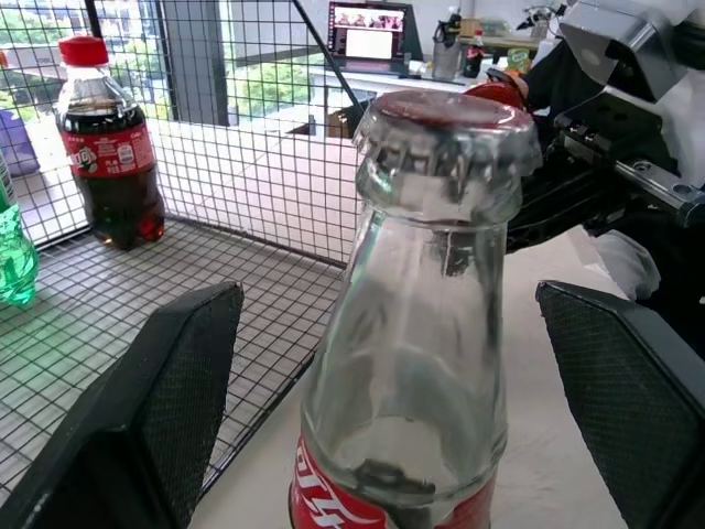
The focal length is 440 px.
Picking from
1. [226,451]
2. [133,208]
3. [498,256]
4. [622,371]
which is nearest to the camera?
[622,371]

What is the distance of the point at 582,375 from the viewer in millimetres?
83

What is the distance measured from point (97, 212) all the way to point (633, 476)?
38.8cm

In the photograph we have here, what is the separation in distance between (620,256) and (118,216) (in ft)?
2.907

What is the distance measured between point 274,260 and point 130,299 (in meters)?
0.115

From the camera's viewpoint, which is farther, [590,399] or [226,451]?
[226,451]

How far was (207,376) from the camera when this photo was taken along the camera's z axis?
0.249 feet

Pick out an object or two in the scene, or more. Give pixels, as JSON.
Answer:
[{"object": "crimped red metal cap", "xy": [446, 116]}]

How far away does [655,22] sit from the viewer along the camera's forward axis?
0.150 metres

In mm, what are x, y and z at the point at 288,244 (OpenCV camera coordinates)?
(-59, -20, 395)

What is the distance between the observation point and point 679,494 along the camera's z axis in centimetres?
6.0

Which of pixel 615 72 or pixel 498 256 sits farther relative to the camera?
pixel 615 72

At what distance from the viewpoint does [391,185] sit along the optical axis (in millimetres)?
84

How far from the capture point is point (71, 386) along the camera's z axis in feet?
0.805

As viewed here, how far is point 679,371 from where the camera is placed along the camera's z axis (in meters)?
0.062

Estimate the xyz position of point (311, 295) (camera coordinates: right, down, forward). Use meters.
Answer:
(-0.032, 0.022, 0.332)

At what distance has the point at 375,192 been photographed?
8.8cm

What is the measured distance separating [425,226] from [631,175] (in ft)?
0.437
